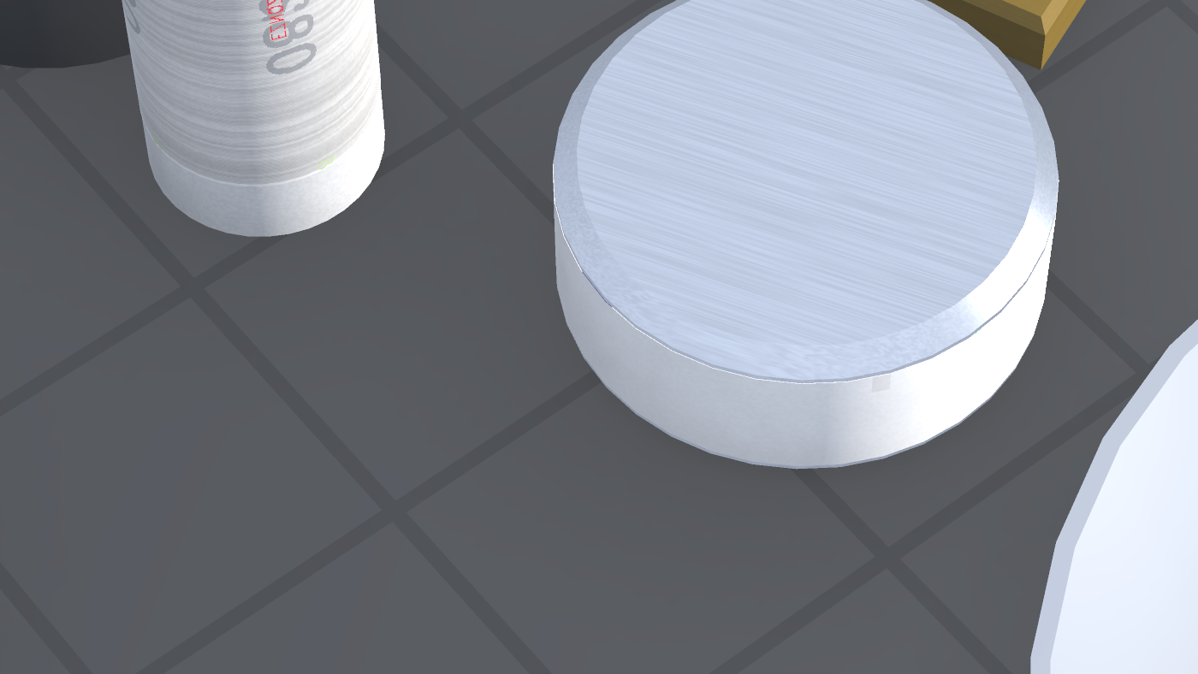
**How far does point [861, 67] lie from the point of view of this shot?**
~0.705m

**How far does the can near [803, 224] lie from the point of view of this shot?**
~0.687m

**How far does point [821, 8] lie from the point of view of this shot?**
~0.713m

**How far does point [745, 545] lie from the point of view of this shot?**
~0.693m

